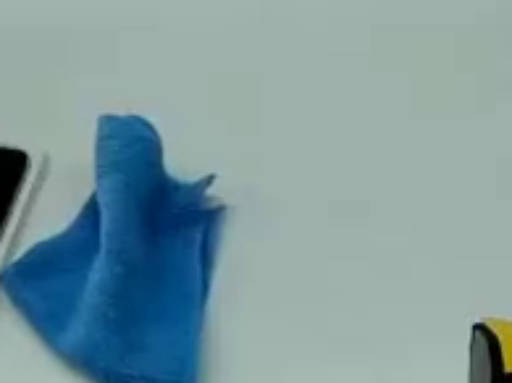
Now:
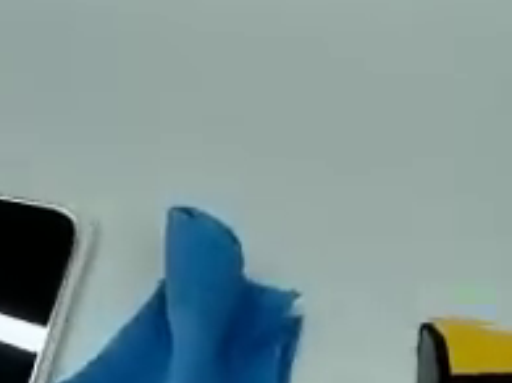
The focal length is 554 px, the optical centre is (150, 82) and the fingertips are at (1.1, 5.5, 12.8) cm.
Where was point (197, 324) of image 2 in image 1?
[120, 198]
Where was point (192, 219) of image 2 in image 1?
[117, 119]
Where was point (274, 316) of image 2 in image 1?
[190, 195]
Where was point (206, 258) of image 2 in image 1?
[127, 147]
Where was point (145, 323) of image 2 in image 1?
[82, 218]
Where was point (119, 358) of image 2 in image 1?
[57, 241]
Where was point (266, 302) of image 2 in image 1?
[183, 186]
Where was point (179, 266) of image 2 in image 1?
[104, 151]
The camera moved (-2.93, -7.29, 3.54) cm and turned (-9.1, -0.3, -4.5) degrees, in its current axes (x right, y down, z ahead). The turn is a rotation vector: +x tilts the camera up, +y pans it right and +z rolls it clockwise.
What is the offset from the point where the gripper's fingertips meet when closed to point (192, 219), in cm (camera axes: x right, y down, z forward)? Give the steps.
Same point in image 1: (117, 119)
Lens distortion: small
Corrected for the turn = (117, 119) rotated by (9.1, 0.3, 4.5) degrees = (120, 28)
Shift in y = 28 − 219 = -191 px
Pixels from centre = 28 − 82 = -54 px
Depth = (focal length × move down − pixels from centre × move ahead) ÷ shift = (554 × (-7.29) − (-54) × 3.54) ÷ (-191) = (-4038.66 − (-191.16)) ÷ (-191) = -3847.5 ÷ (-191) = 20.1 cm
Right of the camera = (x − centre x) × depth ÷ focal length = (192 − 150) × 20.1 ÷ 554 = 1.5 cm
Down from the camera = (y − centre y) × depth ÷ focal length = (219 − 82) × 20.1 ÷ 554 = 5.0 cm
From the fingertips = (right, down, depth) − fingertips = (1.5, 5.0, 20.1) − (1.1, 5.5, 12.8) = (0.4, -0.5, 7.3) cm
Between the fingers? no
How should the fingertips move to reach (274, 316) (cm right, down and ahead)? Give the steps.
Same point in image 1: (190, 195)
Lens distortion: too large to triangulate
Depth ≈ 19.3 cm
Right of the camera ≈ 4.7 cm
Down from the camera ≈ 8.9 cm
From the fingertips = (right, down, depth) − fingertips = (4.7, 8.9, 19.3) − (1.1, 5.5, 12.8) = (3.6, 3.4, 6.5) cm
Between the fingers? no
